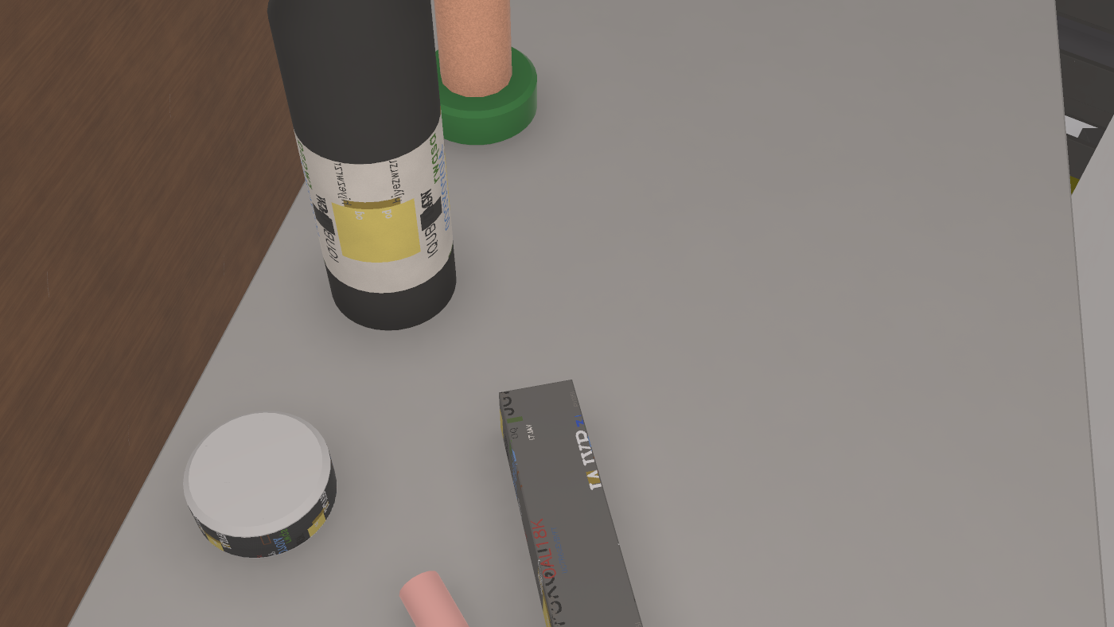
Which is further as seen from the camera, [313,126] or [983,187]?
[983,187]

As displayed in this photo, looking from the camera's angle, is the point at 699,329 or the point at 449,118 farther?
the point at 449,118

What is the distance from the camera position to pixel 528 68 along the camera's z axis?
879mm

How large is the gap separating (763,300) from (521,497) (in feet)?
0.794

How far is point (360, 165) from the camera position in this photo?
63.7cm

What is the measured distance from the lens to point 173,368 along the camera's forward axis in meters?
1.264

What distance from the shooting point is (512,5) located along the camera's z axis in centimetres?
98.8

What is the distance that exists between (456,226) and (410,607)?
306mm

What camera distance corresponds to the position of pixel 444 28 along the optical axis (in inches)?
32.13

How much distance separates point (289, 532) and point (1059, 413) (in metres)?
0.490

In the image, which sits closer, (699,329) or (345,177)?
(345,177)

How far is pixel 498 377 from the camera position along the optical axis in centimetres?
73.4

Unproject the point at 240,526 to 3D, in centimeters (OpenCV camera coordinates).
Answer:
(-17.8, 12.0, 62.5)

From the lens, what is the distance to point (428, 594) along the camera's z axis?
2.003ft

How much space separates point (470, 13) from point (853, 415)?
386 mm

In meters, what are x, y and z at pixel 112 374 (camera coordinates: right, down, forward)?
(-0.454, 0.062, 1.135)

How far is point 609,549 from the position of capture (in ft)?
2.005

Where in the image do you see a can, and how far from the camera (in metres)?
(260, 484), 0.642 metres
